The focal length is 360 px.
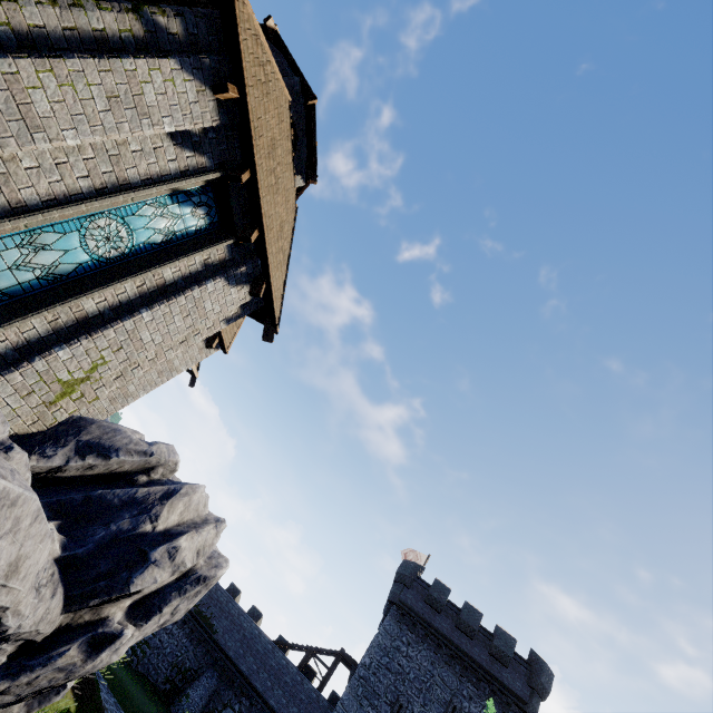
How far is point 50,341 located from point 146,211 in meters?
2.84

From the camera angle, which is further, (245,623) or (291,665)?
(245,623)

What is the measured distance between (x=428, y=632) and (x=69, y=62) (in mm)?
32971

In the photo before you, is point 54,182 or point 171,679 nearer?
point 54,182

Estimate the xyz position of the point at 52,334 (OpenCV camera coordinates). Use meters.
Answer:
(-5.20, -0.37, 6.10)

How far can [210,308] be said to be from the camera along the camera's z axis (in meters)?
8.26

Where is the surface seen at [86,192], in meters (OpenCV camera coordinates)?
(-4.27, -2.60, 5.64)

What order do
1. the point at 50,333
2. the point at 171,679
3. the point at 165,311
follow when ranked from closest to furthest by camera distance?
the point at 50,333, the point at 165,311, the point at 171,679

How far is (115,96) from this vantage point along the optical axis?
5.25m

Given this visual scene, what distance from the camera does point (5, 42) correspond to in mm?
4348

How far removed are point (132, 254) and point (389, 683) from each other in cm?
2998

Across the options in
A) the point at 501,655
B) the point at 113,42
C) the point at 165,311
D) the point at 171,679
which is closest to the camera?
the point at 113,42

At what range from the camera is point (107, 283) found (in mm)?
6414

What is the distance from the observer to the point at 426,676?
24172 millimetres

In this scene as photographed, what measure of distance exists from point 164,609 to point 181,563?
53.9 inches

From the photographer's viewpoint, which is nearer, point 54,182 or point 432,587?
point 54,182

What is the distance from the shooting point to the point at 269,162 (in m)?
8.21

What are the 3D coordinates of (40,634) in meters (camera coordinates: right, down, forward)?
(-5.01, 4.41, 5.66)

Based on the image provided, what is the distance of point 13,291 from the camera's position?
557cm

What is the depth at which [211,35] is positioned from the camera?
20.0ft

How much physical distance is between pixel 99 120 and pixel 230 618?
113 ft

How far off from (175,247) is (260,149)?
8.92 ft

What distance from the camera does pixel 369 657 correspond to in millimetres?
24797
